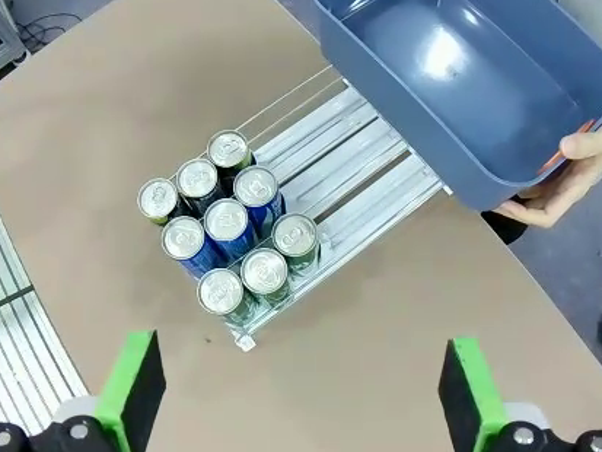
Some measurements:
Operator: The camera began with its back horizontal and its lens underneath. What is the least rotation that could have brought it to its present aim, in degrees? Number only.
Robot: 17
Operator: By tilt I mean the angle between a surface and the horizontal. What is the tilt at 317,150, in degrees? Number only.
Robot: 1
